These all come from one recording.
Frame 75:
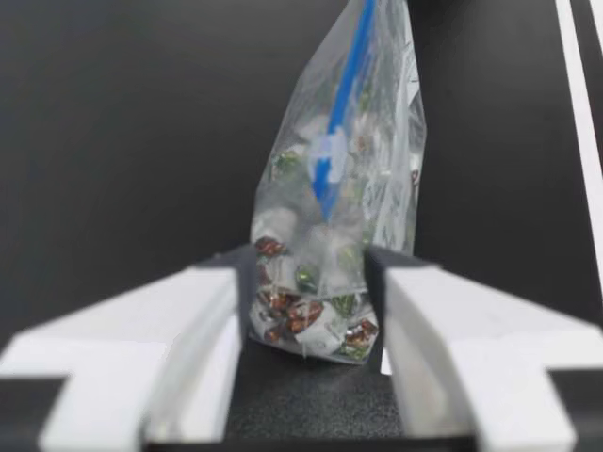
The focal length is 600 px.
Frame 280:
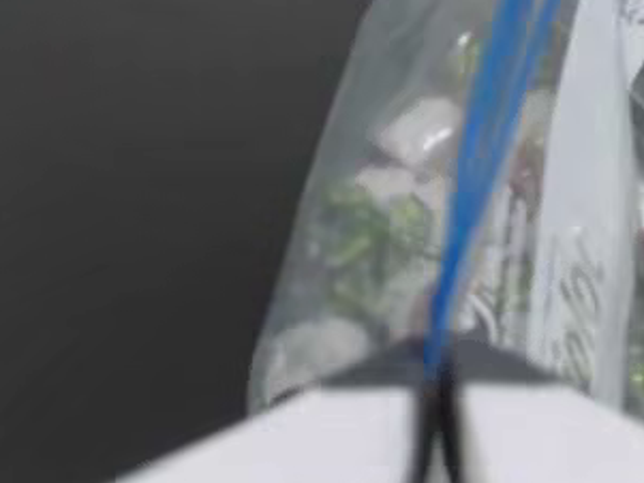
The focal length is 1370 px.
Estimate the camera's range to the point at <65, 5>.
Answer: 0.39 m.
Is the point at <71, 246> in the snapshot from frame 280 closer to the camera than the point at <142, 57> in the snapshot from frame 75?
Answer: Yes.
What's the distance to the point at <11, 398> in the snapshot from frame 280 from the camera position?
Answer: 0.31 m.
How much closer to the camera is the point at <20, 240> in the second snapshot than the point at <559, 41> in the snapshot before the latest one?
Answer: 0.11 m.
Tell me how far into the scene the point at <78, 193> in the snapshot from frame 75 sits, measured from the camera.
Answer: 0.33 m.
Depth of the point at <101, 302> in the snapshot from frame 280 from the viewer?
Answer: 0.33 m.
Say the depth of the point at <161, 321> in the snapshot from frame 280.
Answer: 0.32 m.
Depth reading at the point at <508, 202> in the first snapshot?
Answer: 0.35 m.
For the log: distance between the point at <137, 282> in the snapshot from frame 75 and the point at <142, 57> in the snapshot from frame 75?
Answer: 0.18 m.
